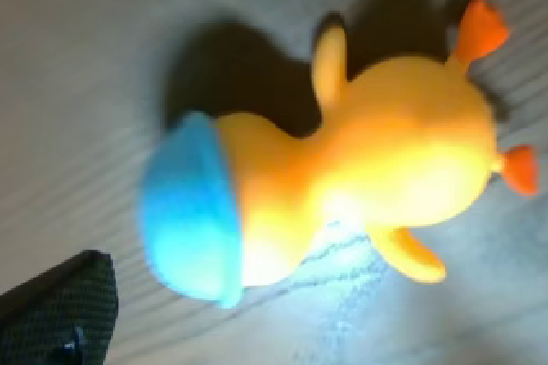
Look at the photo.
the blue cap at pixel (x=185, y=200) z distance from camera: 135 millimetres.
left or right the blue cap at pixel (x=185, y=200): Left.
